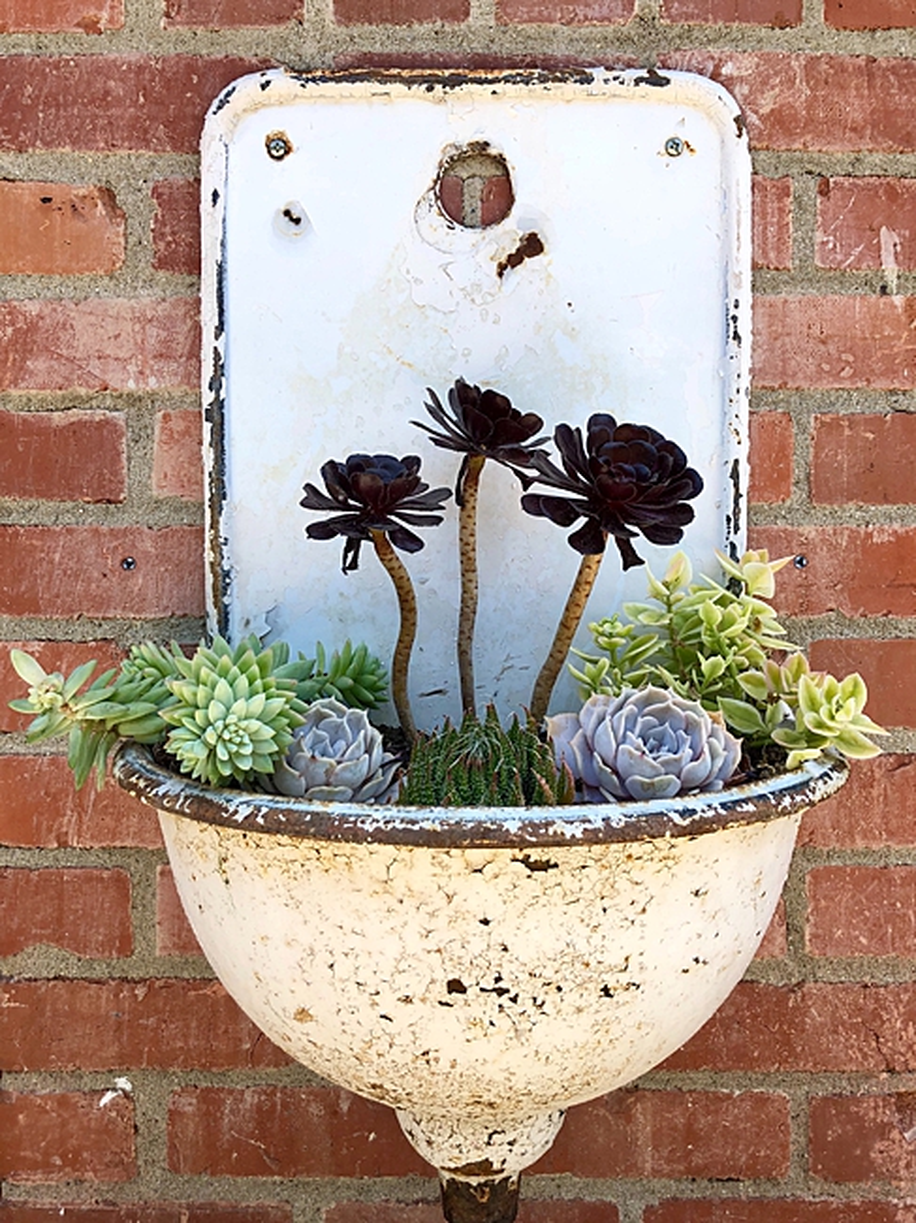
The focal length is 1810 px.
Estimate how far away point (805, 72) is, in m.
1.213
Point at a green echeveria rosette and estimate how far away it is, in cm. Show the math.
Location: (230, 715)
Opposite edges: (215, 785), (247, 642)
Size in the image = √((247 - 215)² + (785 - 642)²) = 147 px
Real size ≈ 8.0 cm
Depth = focal length × real size / size in the image = 1810 × 8.0 / 147 = 98.5 cm
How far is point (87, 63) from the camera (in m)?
1.211
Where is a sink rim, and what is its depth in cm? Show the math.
Location: (474, 817)
Opposite edges: (119, 783), (836, 789)
Size in the image = √((836 - 119)² + (789 - 783)²) = 717 px
Real size ≈ 37.6 cm
Depth = focal length × real size / size in the image = 1810 × 37.6 / 717 = 94.9 cm
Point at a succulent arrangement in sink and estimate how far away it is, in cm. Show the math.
Location: (636, 674)
Opposite edges: (12, 704), (862, 682)
Size in the image = √((862 - 12)² + (704 - 682)²) = 850 px
Real size ≈ 48.7 cm
Depth = focal length × real size / size in the image = 1810 × 48.7 / 850 = 103.7 cm
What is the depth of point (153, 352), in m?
1.227
